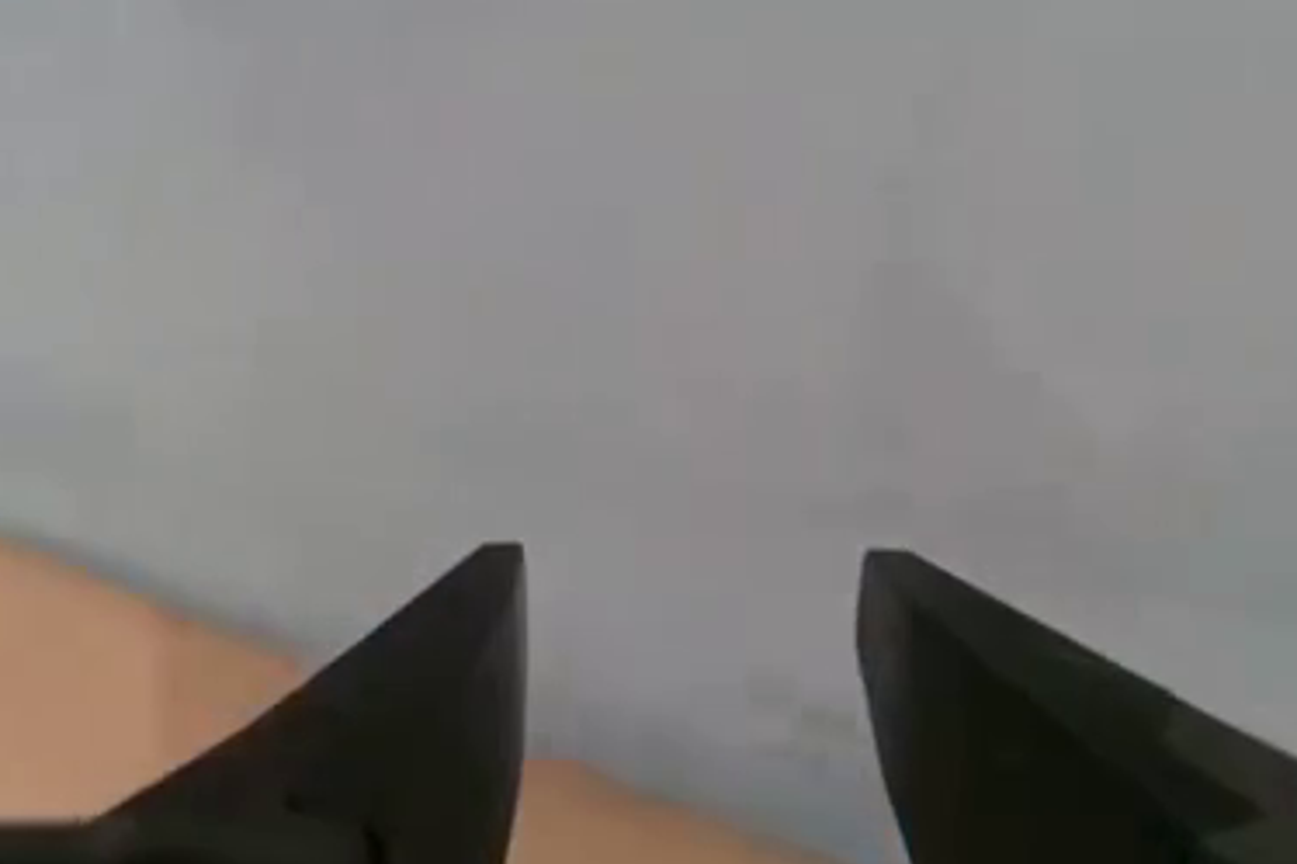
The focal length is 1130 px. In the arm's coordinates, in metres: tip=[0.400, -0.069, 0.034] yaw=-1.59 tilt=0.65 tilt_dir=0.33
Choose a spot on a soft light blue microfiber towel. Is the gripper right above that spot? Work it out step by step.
Soft light blue microfiber towel: at (705, 199)
Going straight down, the gripper lands at: (737, 660)
Gap right in the picture ≈ -0.002 m
Gap up in the picture ≈ 0.065 m
Picture right, in the arm's axes = (cos(yaw), sin(yaw)) = (cos(-1.59), sin(-1.59)) = (-0.019, -1.000)
Picture up, in the arm's axes = (-sin(yaw), cos(yaw)) = (1.000, -0.019)
Move = gap right × picture right + gap up × picture up = -0.002 × (-0.019, -1.000) + 0.065 × (1.000, -0.019) = (0.065, 0.001) m
Target = tip + move = (0.400, -0.069) + (0.065, 0.001) = (0.465, -0.068) m
Distance to move = √(0.065² + 0.001²) = 0.065 m
Lined up (within 0.02 m)? 0.065 ≥ 0.02, so no
